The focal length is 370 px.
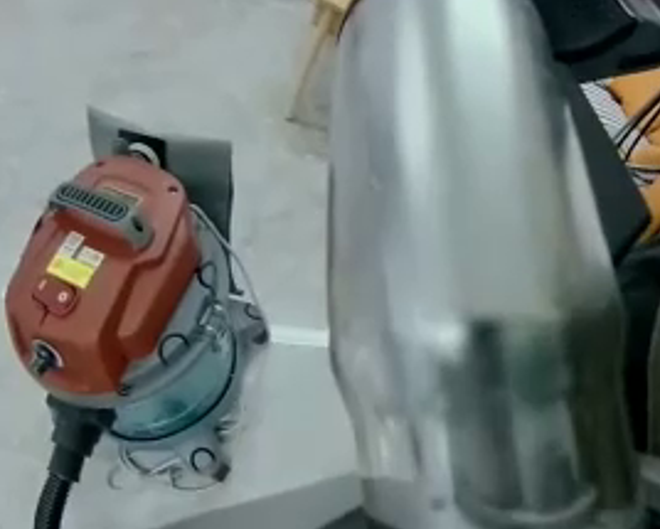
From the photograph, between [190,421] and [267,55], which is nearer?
[190,421]

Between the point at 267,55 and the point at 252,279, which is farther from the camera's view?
the point at 267,55

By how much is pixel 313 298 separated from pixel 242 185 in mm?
379

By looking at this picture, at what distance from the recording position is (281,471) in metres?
0.72

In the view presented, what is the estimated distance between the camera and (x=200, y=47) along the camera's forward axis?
1.36 m

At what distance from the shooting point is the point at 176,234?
50.0cm

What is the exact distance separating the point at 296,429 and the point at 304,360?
0.15 metres

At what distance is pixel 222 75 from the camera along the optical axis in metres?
1.31

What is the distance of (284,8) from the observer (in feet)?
5.48

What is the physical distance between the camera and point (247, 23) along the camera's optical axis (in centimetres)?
152.3

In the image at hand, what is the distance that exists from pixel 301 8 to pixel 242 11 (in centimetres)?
30.1

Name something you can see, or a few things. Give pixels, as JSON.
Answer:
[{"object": "wand", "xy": [466, 262]}]

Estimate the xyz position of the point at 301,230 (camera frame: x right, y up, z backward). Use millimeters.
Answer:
(-74, 89, -1037)

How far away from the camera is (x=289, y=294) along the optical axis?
0.93m

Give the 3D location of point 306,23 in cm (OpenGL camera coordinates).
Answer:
(-18.5, 107.2, -163.4)

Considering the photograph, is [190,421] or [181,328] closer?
[181,328]

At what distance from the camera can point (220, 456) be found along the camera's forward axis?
0.72m

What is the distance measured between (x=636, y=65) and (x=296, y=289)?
34.68 inches
